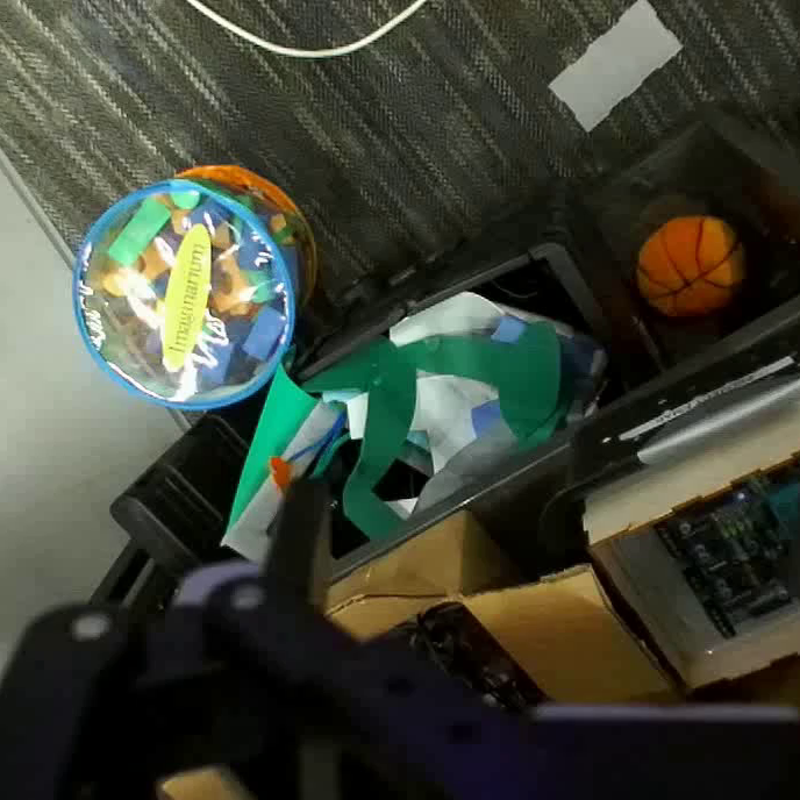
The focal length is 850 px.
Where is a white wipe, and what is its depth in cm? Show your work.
Location: (631, 50)
Endpoints: (594, 41), (636, 89)
Span in pixels = sqrt((636 - 594)^2 + (89 - 41)^2) = 64 px
Physical span ≈ 9.6 cm
Depth = focal length * physical span / span in pixels = 850 * 9.6 / 64 = 127.5 cm
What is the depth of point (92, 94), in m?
1.403
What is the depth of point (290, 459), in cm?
97.0
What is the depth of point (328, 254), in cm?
147.5
